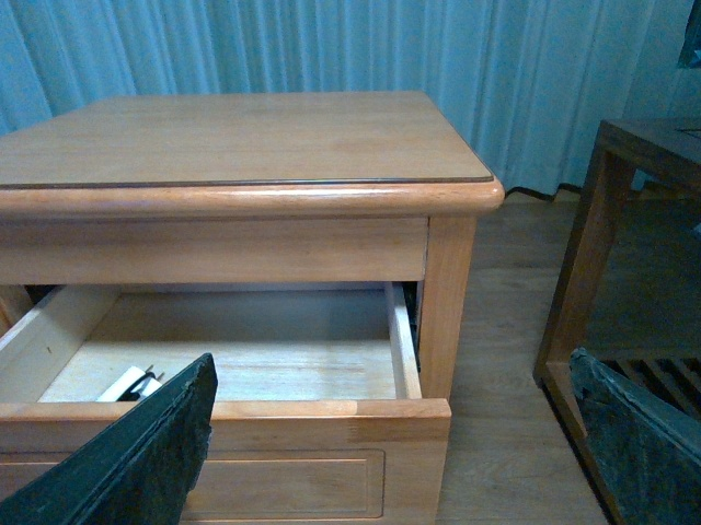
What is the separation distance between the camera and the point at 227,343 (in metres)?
0.459

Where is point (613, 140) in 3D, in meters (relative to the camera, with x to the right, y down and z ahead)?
(0.368, -0.178, 0.605)

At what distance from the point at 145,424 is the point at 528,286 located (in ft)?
4.174

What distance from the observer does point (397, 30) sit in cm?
143.2

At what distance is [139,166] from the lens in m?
0.370

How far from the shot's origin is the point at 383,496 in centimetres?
29.2

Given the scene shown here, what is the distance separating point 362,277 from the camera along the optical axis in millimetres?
379

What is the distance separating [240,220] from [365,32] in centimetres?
130.2

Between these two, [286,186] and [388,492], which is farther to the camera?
[286,186]

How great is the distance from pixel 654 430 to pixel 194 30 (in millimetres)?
1481

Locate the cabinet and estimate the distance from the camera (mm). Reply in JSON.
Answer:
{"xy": [241, 148], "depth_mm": 419}

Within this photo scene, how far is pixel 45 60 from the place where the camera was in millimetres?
1225

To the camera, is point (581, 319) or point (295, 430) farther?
point (581, 319)

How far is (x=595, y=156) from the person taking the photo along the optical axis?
2.146 feet

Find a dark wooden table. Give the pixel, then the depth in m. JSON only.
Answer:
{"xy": [585, 241], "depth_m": 0.707}

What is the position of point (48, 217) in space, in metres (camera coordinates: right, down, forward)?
(-0.233, -0.039, 0.333)

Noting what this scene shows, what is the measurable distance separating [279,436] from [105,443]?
8.05 inches

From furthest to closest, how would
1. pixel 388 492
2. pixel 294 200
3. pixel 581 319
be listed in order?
pixel 581 319 > pixel 294 200 > pixel 388 492

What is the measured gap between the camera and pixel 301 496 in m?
0.291
